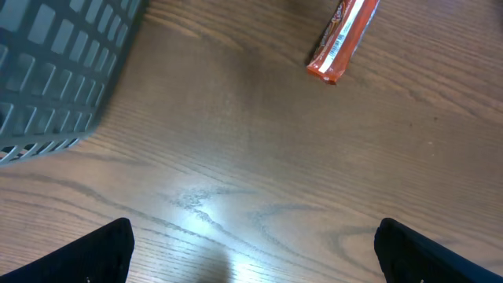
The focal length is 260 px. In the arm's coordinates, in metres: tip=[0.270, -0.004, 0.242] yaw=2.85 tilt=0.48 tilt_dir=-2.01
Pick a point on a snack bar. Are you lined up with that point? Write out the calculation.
Snack bar: at (342, 39)
Going straight down, the gripper lands at: (238, 169)
Offset right in the image ≈ 0.132 m
Offset up in the image ≈ 0.169 m
Image right, in the arm's axes = (cos(yaw), sin(yaw)) = (cos(2.85), sin(2.85)) = (-0.958, 0.287)
Image up, in the arm's axes = (-sin(yaw), cos(yaw)) = (-0.287, -0.958)
Move = offset right × image right + offset up × image up = 0.132 × (-0.958, 0.287) + 0.169 × (-0.287, -0.958) = (-0.175, -0.124) m
New position = tip + move = (0.270, -0.004) + (-0.175, -0.124) = (0.095, -0.128) m
Distance to move = √((-0.175)² + (-0.124)²) = 0.214 m
Lined up (within 0.02 m)? 0.214 ≥ 0.02, so no
